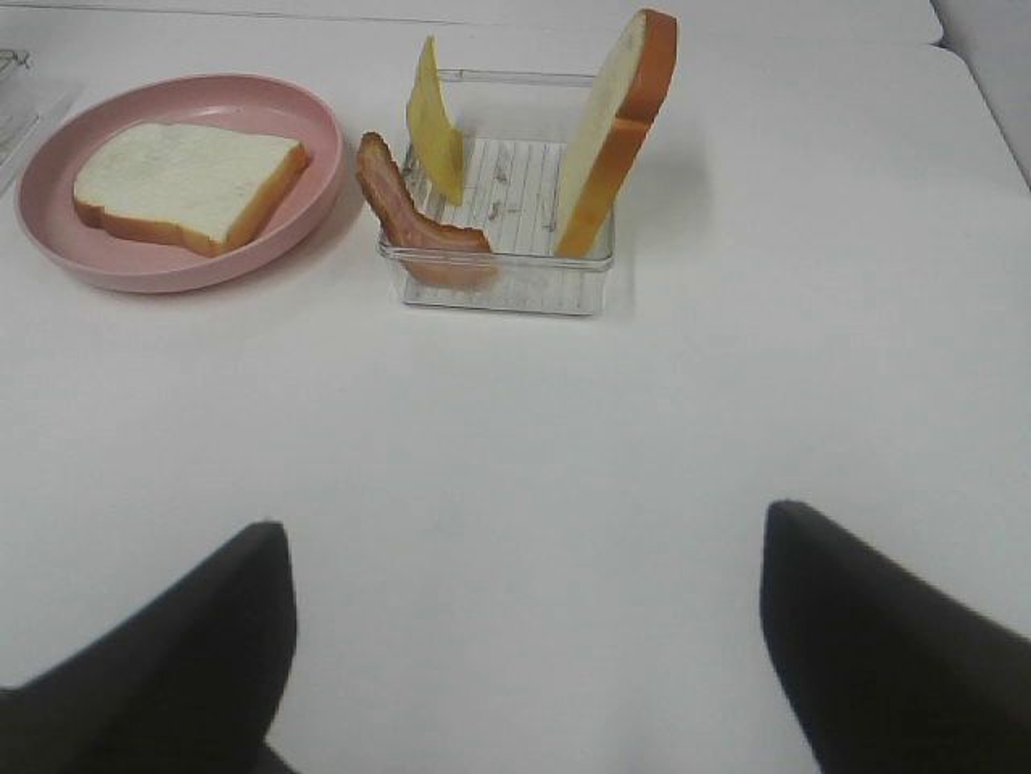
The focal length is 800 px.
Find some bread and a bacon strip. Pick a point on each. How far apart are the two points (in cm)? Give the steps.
Bread: at (195, 186), depth ≈ 51.5 cm
Bacon strip: at (409, 229), depth ≈ 45.7 cm
Offset across the image ≈ 14.8 cm
Depth offset = 51.5 − 45.7 = 5.8 cm
Total distance = √(offset across the image² + depth offset²) = √(14.8² + 5.8²) = 15.9 cm
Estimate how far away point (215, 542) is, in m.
0.385
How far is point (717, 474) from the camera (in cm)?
40.6
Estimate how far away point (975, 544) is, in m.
0.380
